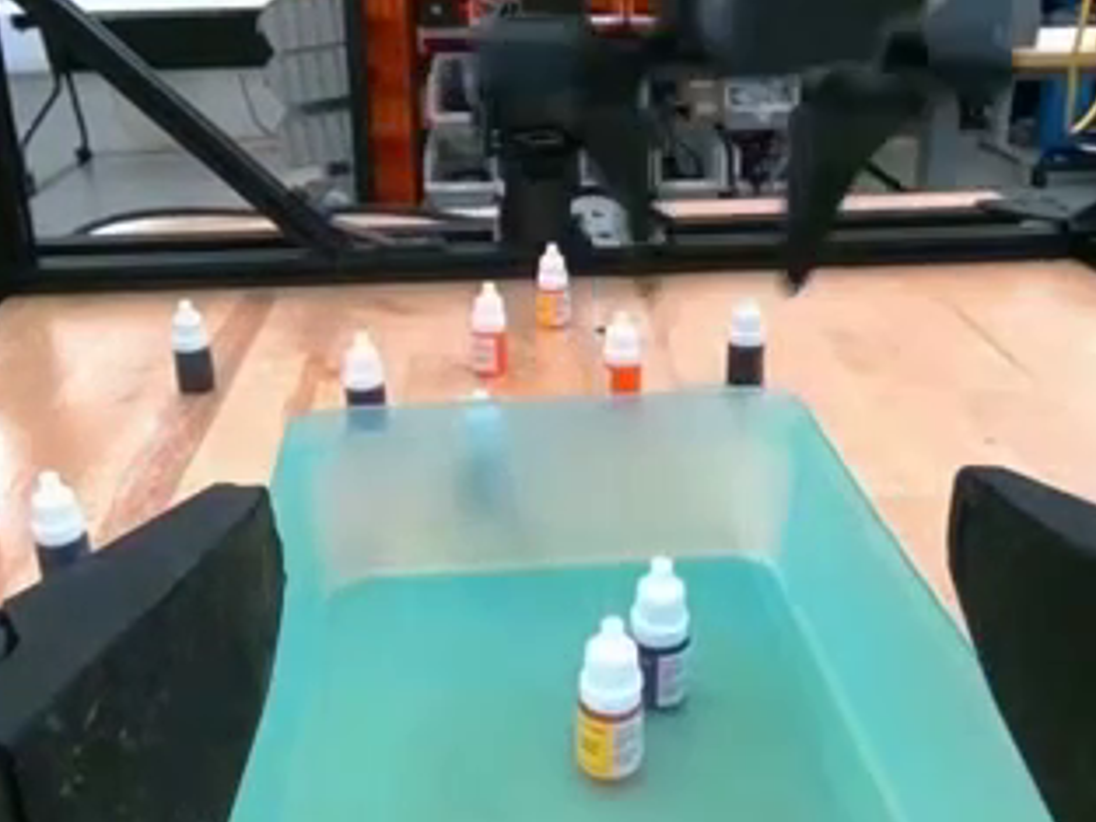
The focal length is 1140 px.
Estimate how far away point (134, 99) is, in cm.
70.1
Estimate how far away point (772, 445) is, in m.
0.405
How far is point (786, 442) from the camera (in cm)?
40.0
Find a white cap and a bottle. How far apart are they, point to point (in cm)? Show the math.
White cap: pixel (614, 659), depth ~ 31.4 cm
Bottle: pixel (614, 736), depth ~ 31.9 cm
Offset across the image ~ 2.3 cm
Depth offset = 31.9 - 31.4 = 0.5 cm
Total distance = sqrt(offset across the image**2 + depth offset**2) = sqrt(2.3**2 + 0.5**2) = 2.4 cm
